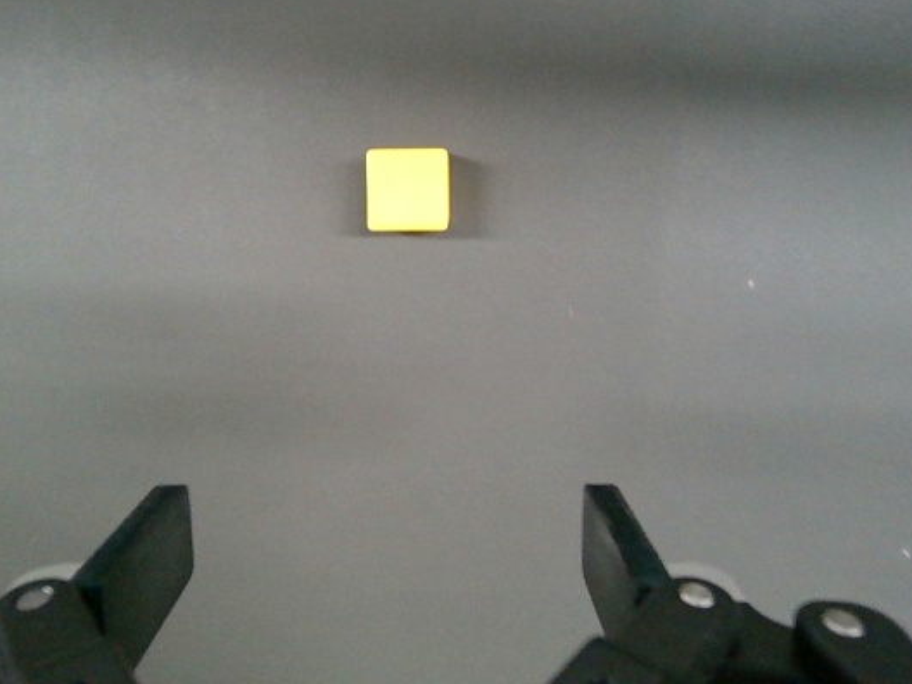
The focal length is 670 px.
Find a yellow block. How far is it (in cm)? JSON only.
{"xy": [406, 178], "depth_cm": 41.6}
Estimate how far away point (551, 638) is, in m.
0.504
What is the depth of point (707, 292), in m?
0.463
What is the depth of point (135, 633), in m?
0.124
